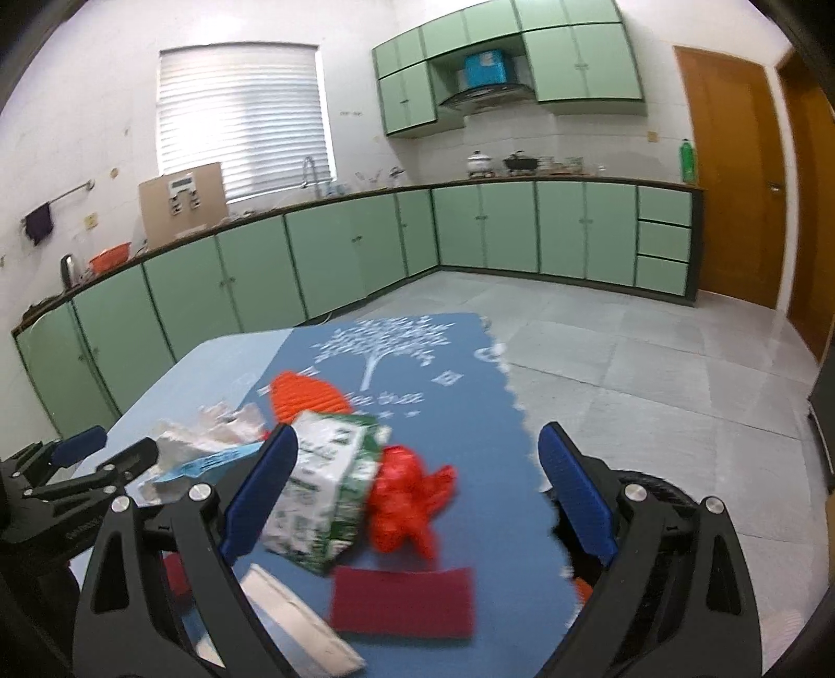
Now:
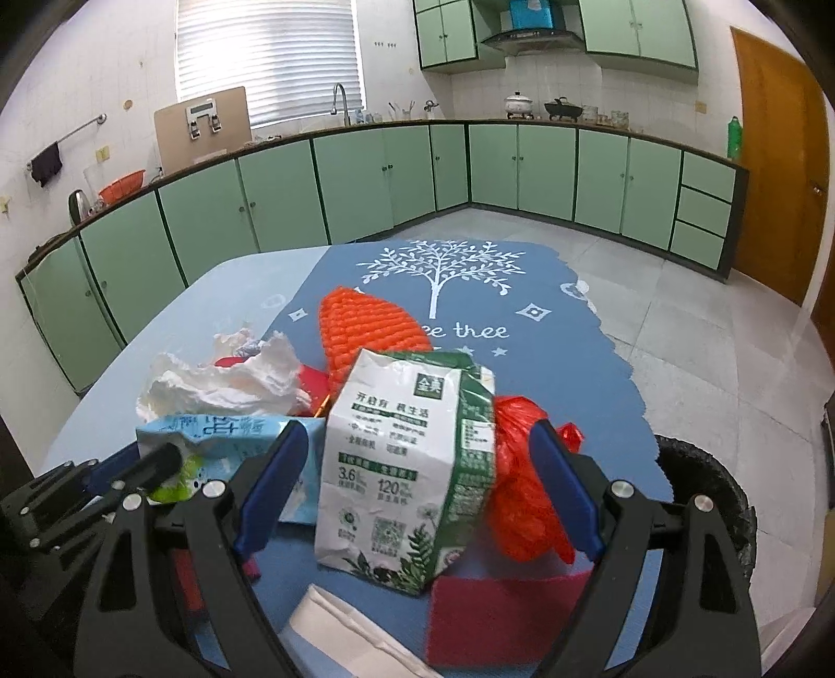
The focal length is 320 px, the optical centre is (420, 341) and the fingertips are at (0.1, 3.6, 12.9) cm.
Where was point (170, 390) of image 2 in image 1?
[171, 443]
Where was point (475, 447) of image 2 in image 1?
[360, 476]
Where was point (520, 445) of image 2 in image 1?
[393, 476]
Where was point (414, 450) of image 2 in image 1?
[319, 473]
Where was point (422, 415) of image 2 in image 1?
[332, 453]
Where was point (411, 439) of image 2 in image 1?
[318, 466]
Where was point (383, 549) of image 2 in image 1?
[298, 536]
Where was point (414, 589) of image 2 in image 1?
[318, 567]
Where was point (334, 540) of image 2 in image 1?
[272, 529]
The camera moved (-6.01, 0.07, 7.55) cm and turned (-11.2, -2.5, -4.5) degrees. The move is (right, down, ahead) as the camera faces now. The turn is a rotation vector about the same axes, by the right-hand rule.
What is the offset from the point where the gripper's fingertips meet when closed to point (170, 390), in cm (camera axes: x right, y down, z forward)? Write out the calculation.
Match in image 1: (171, 443)
Lens distortion: too large to triangulate
Estimated depth ≈ 14.6 cm
Right of the camera ≈ -14.9 cm
Down from the camera ≈ 2.9 cm
From the fingertips = (right, down, depth) - fingertips = (-14.9, 2.9, 14.6) - (0.1, 3.6, 12.9) = (-15.0, -0.7, 1.7) cm
Is that point where the fingertips would close? no
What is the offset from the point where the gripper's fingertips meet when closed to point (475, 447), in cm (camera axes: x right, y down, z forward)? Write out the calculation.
Match in image 1: (360, 476)
Lens distortion: too large to triangulate
Estimated depth ≈ 12.7 cm
Right of the camera ≈ 2.3 cm
Down from the camera ≈ 4.4 cm
From the fingertips = (right, down, depth) - fingertips = (2.3, 4.4, 12.7) - (0.1, 3.6, 12.9) = (2.2, 0.8, -0.2) cm
Is that point where the fingertips would close? maybe
